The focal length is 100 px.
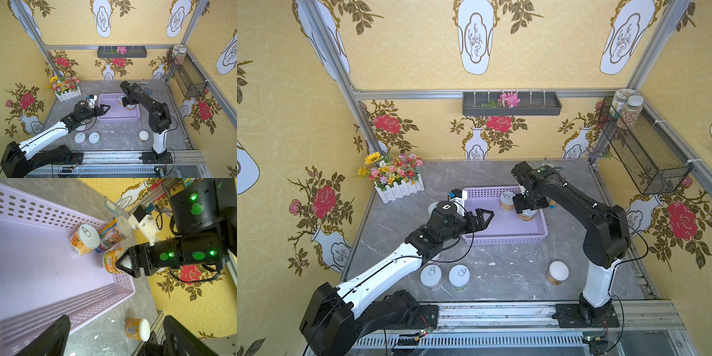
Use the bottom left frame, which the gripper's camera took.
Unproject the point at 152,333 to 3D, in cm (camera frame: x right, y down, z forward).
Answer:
(16.9, 31.1, 51.0)

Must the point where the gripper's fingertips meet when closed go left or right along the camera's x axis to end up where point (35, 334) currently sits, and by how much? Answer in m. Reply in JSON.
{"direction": "left", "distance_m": 0.162}

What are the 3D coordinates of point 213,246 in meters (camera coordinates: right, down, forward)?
(0.144, -0.028, 0.154)

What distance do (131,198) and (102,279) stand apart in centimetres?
59.8

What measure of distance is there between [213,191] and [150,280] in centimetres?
65.2

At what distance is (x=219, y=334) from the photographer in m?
0.550

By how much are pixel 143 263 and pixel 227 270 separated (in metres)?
0.579

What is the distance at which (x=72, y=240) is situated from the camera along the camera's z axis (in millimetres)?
290

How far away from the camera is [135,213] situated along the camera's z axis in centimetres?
23.2

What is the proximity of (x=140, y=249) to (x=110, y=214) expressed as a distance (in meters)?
0.427

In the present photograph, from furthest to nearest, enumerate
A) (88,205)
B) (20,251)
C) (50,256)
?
1. (88,205)
2. (50,256)
3. (20,251)

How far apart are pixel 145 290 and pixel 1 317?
0.580 m

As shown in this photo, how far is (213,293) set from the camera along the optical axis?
55.4 cm

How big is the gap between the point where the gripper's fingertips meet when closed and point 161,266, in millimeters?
165

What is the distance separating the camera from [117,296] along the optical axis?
14.11 inches

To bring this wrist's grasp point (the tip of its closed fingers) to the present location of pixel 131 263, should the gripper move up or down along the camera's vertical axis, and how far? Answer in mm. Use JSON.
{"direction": "up", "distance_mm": 55}

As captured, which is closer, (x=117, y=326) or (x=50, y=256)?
(x=50, y=256)

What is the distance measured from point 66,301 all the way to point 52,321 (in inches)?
1.95

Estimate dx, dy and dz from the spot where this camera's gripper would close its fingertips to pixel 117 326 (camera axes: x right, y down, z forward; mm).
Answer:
(-2, 154, 267)

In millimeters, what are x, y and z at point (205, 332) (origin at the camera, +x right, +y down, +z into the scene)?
(485, 343, 583)

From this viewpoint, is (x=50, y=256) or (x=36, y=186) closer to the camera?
(x=50, y=256)

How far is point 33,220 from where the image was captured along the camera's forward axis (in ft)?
0.753

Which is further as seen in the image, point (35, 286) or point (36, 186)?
point (36, 186)

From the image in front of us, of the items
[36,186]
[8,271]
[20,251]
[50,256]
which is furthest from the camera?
[36,186]

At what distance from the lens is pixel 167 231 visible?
0.669 metres

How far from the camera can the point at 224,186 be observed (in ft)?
0.425

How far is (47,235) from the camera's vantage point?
25.9 cm
